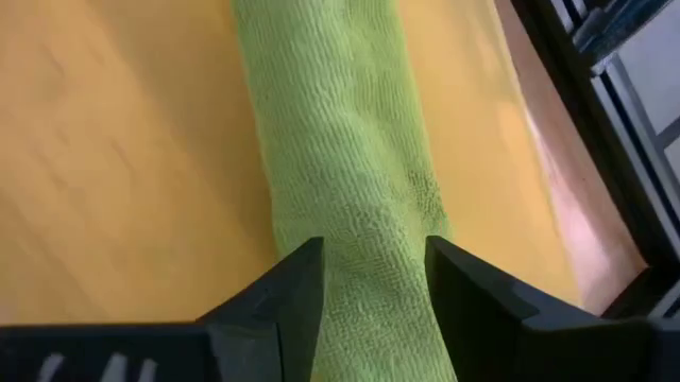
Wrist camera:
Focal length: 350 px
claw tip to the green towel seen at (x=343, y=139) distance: 0.04 metres
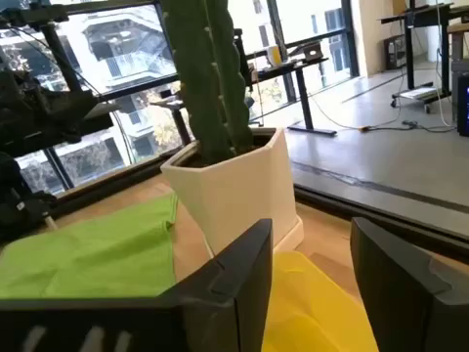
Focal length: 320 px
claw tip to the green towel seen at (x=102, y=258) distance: 0.41 metres
